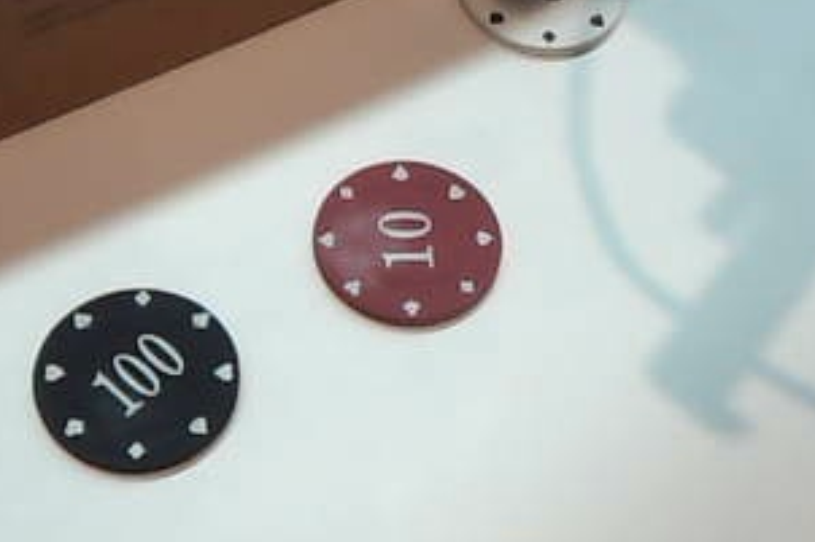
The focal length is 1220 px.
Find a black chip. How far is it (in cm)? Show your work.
Position in the image: (138, 365)
Edges: (38, 356), (234, 405)
Size in the image = sqrt((234 - 38)**2 + (405 - 356)**2) = 202 px
Physical size ~ 3.8 cm
Distance = focal length * physical size / size in the image = 1220 * 3.8 / 202 = 23.0 cm
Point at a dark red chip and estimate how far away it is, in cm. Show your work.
Position in the image: (408, 235)
Edges: (314, 244), (500, 244)
Size in the image = 500 - 314 = 186 px
Physical size ~ 3.8 cm
Distance = focal length * physical size / size in the image = 1220 * 3.8 / 186 = 24.9 cm
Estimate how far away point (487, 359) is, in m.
0.24
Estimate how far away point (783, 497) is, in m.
0.23
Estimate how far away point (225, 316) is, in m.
0.24
